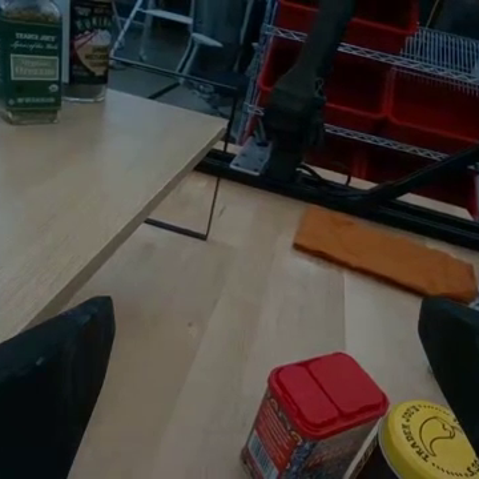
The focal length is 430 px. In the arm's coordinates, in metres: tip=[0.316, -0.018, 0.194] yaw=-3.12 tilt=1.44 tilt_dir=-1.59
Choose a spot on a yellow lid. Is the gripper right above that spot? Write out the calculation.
Yellow lid: at (427, 447)
Where the gripper would land: (220, 455)
Gap right in the image ≈ 0.102 m
Gap up in the image ≈ 0.042 m
Image right, in the arm's axes = (cos(yaw), sin(yaw)) = (cos(-3.12), sin(-3.12)) = (-1.000, -0.022)
Image up, in the arm's axes = (-sin(yaw), cos(yaw)) = (0.022, -1.000)
Move = gap right × image right + gap up × image up = 0.102 × (-1.000, -0.022) + 0.042 × (0.022, -1.000) = (-0.101, -0.044) m
New position = tip + move = (0.316, -0.018) + (-0.101, -0.044) = (0.215, -0.062) m
Distance to move = √((-0.101)² + (-0.044)²) = 0.110 m
Lined up (within 0.02 m)? 0.110 ≥ 0.02, so no
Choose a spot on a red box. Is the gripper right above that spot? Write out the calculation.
Red box: at (323, 406)
Where the gripper would land: (220, 455)
Gap right in the image ≈ 0.070 m
Gap up in the image ≈ 0.082 m
Image right, in the arm's axes = (cos(yaw), sin(yaw)) = (cos(-3.12), sin(-3.12)) = (-1.000, -0.022)
Image up, in the arm's axes = (-sin(yaw), cos(yaw)) = (0.022, -1.000)
Move = gap right × image right + gap up × image up = 0.070 × (-1.000, -0.022) + 0.082 × (0.022, -1.000) = (-0.068, -0.084) m
New position = tip + move = (0.316, -0.018) + (-0.068, -0.084) = (0.248, -0.102) m
Distance to move = √((-0.068)² + (-0.084)²) = 0.108 m
Lined up (within 0.02 m)? 0.108 ≥ 0.02, so no
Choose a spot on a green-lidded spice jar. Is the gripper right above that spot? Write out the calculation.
Green-lidded spice jar: at (24, 20)
Where the gripper would land: (220, 455)
Gap right in the image ≈ -0.170 m
Gap up in the image ≈ 0.256 m
Image right, in the arm's axes = (cos(yaw), sin(yaw)) = (cos(-3.12), sin(-3.12)) = (-1.000, -0.022)
Image up, in the arm's axes = (-sin(yaw), cos(yaw)) = (0.022, -1.000)
Move = gap right × image right + gap up × image up = -0.170 × (-1.000, -0.022) + 0.256 × (0.022, -1.000) = (0.176, -0.252) m
New position = tip + move = (0.316, -0.018) + (0.176, -0.252) = (0.492, -0.270) m
Distance to move = √(0.176² + (-0.252)²) = 0.307 m
Lined up (within 0.02 m)? 0.307 ≥ 0.02, so no
